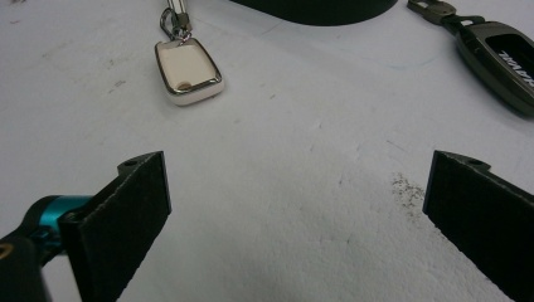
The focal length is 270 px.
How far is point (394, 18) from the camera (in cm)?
24.4
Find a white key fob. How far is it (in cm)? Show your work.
Pixel: (192, 76)
Endpoints: (163, 77), (212, 60)
Span in the image = sqrt((212 - 163)**2 + (77 - 60)**2) = 52 px
Actual span ~ 3.9 cm
Distance from the camera = focal length * actual span / span in the image = 270 * 3.9 / 52 = 20.2 cm
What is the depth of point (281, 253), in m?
0.138
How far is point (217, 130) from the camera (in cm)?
18.6
